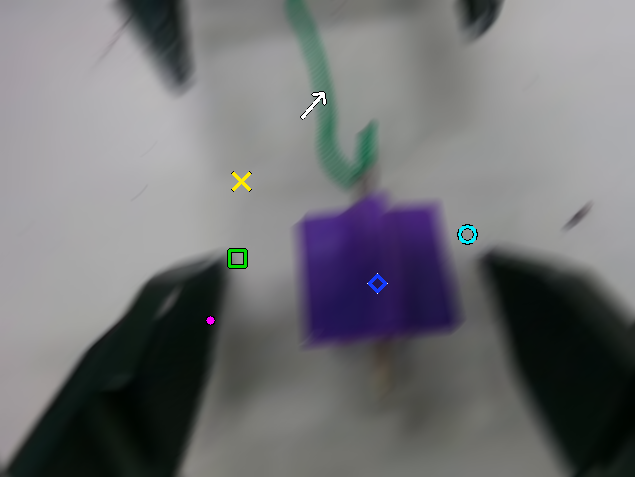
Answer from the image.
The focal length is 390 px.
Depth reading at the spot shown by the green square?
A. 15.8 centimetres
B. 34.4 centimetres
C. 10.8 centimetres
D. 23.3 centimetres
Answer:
C
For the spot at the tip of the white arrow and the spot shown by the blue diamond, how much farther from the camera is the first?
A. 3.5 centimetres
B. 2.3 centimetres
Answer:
A
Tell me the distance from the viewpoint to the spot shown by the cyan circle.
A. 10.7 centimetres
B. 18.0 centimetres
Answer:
A
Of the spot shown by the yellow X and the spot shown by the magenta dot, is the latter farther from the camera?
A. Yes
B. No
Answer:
B
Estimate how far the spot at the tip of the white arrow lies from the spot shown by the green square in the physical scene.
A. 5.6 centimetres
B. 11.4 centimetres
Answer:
A
